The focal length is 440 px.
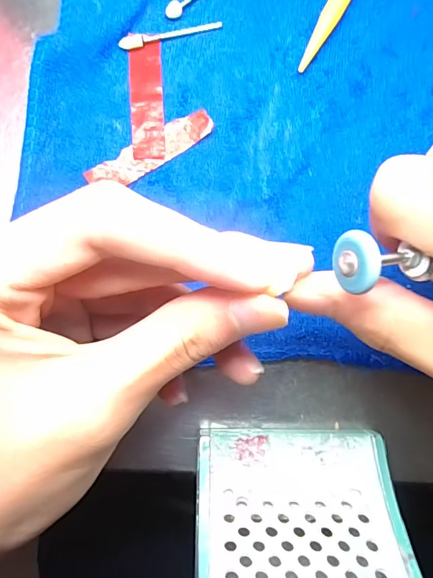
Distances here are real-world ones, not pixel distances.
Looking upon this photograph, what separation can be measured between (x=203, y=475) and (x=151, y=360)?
6.8 cm

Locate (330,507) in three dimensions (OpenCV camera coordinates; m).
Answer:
(0.043, 0.082, 0.165)

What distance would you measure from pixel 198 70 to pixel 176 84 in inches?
0.49

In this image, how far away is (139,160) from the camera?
190mm

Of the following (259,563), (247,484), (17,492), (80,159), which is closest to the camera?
(17,492)

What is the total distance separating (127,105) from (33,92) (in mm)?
39

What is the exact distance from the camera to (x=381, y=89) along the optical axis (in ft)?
0.653

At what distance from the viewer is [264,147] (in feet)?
0.636

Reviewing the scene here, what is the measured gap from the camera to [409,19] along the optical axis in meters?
0.204

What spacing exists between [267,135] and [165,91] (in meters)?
0.049

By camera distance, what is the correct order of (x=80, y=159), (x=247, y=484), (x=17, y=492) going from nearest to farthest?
1. (x=17, y=492)
2. (x=247, y=484)
3. (x=80, y=159)

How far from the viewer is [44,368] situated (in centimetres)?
11.7

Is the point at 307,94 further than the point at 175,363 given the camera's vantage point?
Yes

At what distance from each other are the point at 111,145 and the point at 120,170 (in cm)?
1.2

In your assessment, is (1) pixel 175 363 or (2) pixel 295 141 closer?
(1) pixel 175 363

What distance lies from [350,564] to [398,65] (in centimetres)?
20.6

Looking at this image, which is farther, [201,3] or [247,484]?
[201,3]

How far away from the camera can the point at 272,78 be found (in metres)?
0.198

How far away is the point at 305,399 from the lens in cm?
18.6

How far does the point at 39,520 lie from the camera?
0.126 meters

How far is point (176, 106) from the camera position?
0.194m

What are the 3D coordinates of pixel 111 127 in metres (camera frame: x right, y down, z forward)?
(-0.046, -0.071, 0.192)

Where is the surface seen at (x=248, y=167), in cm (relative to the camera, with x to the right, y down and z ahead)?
(1.4, -5.3, 19.3)
